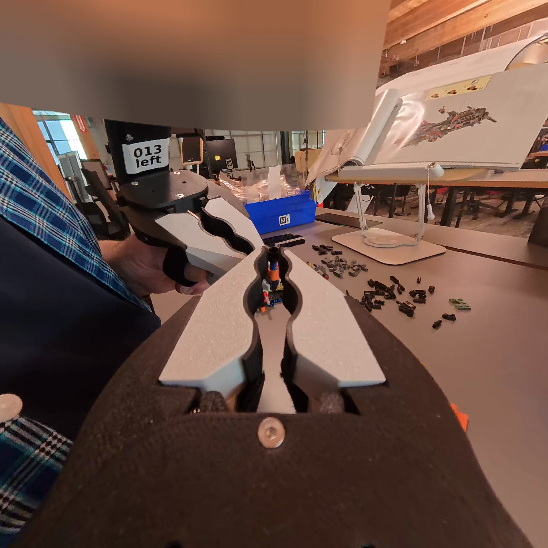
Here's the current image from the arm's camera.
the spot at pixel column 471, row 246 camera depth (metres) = 0.513
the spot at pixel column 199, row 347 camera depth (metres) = 0.072
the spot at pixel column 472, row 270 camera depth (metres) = 0.415
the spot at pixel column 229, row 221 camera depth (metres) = 0.189
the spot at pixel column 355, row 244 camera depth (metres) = 0.575
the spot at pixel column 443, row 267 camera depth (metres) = 0.438
